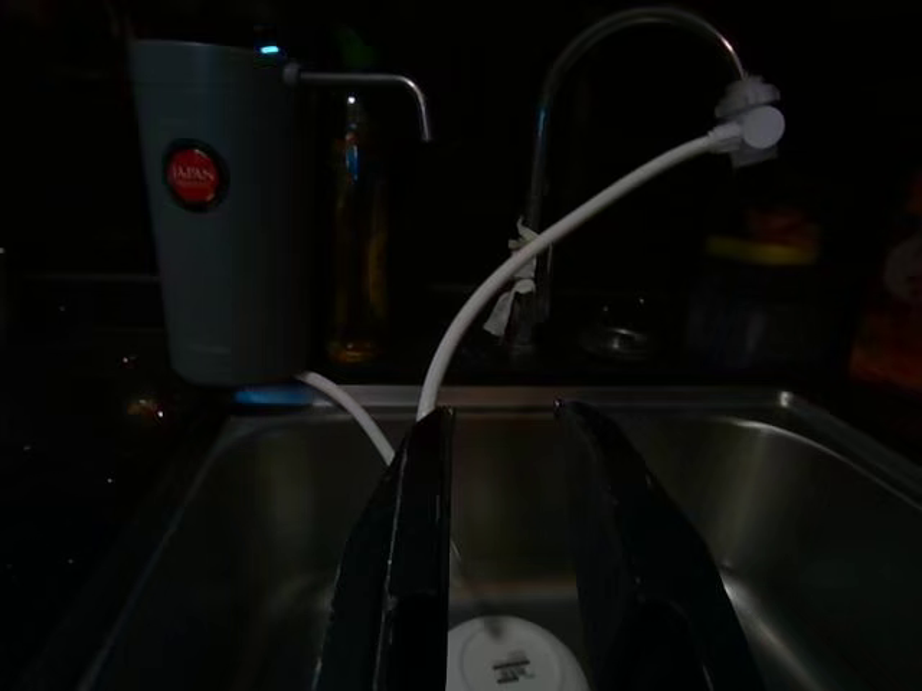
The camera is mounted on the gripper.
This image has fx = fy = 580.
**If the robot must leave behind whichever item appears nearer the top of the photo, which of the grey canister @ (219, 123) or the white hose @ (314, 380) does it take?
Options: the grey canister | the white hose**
the white hose

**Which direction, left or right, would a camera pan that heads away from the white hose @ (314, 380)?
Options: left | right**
right

